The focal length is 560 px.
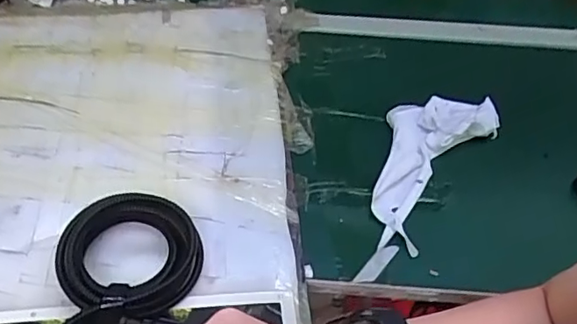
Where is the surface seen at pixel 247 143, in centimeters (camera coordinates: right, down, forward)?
(-4.3, -2.0, 59.8)

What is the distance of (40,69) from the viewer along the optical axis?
666mm

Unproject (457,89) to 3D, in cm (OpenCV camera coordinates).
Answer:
(21.9, -9.4, 72.8)

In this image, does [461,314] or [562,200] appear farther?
[562,200]

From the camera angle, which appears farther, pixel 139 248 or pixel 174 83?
pixel 174 83

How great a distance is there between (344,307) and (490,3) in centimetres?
100.3

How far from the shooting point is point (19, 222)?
52.7 cm

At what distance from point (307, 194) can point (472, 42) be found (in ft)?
1.119

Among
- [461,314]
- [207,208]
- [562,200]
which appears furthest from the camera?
[562,200]

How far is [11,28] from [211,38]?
25.5 cm

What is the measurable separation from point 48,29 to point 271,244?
0.424 meters

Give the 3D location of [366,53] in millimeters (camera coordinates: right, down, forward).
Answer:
(101, -141, 730)

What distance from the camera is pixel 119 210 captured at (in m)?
0.476

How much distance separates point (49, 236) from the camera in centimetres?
52.0

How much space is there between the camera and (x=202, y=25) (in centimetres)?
73.0

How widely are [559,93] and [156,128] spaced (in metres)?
0.531

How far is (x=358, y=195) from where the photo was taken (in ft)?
1.898

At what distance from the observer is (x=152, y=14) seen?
74.8 cm

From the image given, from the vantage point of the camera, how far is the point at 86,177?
57.1cm

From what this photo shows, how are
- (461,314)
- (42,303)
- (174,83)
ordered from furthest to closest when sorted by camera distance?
(174,83) > (42,303) > (461,314)

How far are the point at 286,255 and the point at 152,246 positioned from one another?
0.123m

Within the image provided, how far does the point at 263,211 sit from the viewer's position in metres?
0.545

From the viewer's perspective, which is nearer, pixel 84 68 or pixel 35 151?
pixel 35 151
